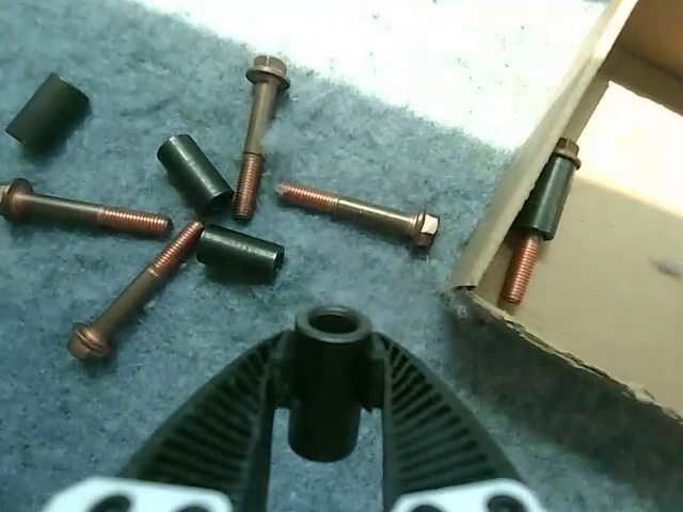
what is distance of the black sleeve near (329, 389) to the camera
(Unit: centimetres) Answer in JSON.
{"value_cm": 11.6}
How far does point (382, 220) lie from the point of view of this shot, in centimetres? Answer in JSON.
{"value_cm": 21.4}
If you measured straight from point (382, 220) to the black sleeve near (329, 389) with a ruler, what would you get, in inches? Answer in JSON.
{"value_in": 4.4}
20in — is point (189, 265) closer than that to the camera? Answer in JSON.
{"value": true}
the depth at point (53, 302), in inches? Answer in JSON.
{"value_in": 8.5}
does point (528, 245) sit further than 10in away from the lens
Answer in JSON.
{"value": false}
